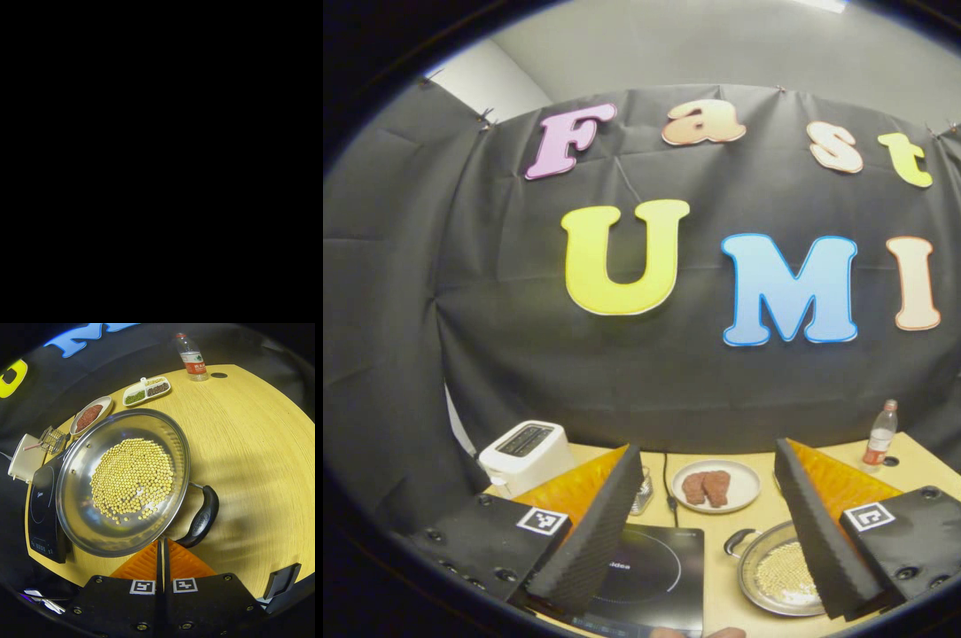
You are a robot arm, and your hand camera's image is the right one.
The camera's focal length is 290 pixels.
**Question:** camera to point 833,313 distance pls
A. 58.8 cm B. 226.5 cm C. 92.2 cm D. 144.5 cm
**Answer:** A.

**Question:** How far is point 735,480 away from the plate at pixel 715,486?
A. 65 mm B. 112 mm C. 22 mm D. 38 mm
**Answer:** A.

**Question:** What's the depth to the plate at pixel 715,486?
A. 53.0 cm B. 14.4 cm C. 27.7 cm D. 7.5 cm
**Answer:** A.

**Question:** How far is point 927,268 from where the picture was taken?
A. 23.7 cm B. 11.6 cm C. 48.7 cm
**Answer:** C.

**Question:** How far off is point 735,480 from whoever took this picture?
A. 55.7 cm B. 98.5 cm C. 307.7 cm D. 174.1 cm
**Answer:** A.

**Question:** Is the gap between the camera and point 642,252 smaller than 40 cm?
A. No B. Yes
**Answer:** A.

